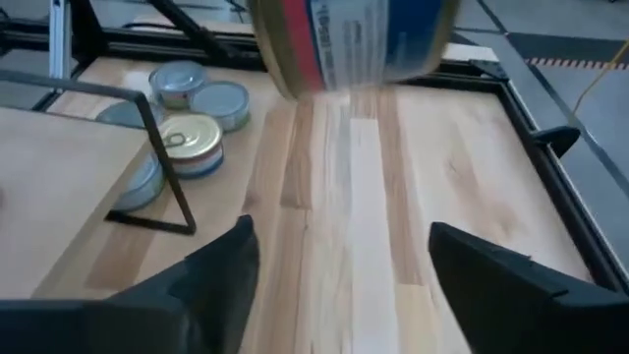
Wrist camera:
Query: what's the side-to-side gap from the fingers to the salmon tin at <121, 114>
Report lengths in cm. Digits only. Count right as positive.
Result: -26.4
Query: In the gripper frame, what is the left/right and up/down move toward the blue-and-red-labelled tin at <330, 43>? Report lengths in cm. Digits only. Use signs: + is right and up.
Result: [-0.6, 6.1]
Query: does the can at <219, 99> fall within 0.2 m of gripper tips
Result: no
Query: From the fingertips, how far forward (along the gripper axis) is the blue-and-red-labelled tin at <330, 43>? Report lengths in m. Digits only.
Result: 0.034
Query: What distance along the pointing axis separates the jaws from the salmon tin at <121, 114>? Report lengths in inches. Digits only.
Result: 12.2
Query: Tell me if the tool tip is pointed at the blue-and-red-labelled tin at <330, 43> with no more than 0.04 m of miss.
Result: no
